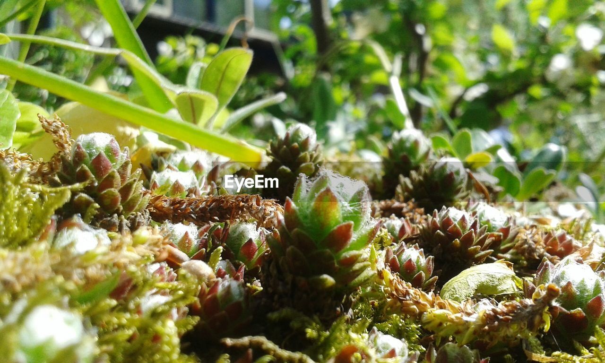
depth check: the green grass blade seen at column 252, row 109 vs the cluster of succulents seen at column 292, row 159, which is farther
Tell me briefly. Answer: The green grass blade is the farther one.
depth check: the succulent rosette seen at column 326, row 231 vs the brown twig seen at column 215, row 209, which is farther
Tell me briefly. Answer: The brown twig is the farther one.
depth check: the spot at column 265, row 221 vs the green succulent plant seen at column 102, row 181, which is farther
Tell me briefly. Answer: The spot at column 265, row 221 is the farther one.
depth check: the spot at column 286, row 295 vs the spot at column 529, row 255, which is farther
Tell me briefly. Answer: The spot at column 529, row 255 is the farther one.
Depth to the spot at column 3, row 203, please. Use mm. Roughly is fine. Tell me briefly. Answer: It's about 134 mm away.
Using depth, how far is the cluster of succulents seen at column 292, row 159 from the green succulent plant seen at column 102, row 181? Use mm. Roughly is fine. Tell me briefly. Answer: Approximately 73 mm.
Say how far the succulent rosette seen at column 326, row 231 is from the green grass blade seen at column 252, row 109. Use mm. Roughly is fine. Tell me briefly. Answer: The distance is about 117 mm.
